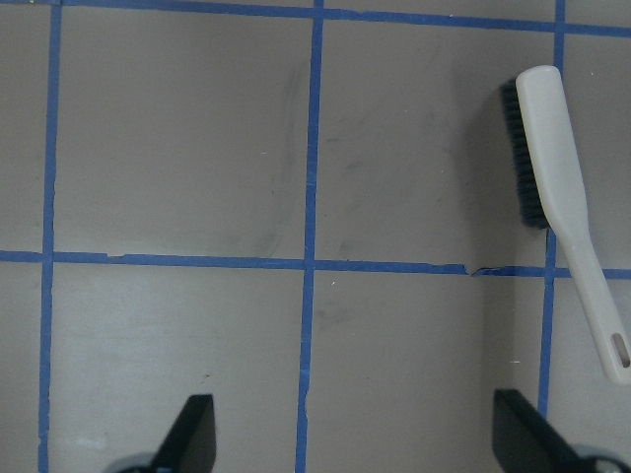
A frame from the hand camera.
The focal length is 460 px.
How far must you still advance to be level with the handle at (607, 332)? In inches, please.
approx. 8 inches

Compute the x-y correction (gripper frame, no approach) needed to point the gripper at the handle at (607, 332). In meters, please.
0.22 meters to the right, 0.04 meters down

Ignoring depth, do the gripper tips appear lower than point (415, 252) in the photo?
yes

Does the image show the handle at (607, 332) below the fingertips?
no

